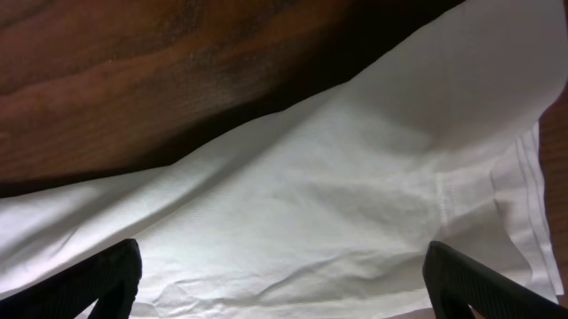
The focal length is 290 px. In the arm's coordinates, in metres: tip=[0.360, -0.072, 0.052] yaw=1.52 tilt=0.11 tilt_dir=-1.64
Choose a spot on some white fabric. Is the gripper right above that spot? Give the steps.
White fabric: at (285, 224)
Going straight down, the gripper lands at: (293, 190)
Gap right in the picture: about -0.004 m
Gap up in the picture: about -0.022 m
Picture right, in the arm's axes = (cos(yaw), sin(yaw)) = (cos(1.52), sin(1.52)) = (0.051, 0.999)
Picture up, in the arm's axes = (-sin(yaw), cos(yaw)) = (-0.999, 0.051)
Move = gap right * picture right + gap up * picture up = -0.004 * (0.051, 0.999) + (-0.022) * (-0.999, 0.051) = (0.022, -0.005) m
Target = tip + move = (0.360, -0.072) + (0.022, -0.005) = (0.382, -0.077) m
Length of the move = sqrt(0.022^2 + (-0.005)^2) = 0.023 m
Lined up (within 0.02 m)? 0.023 >= 0.02, so no
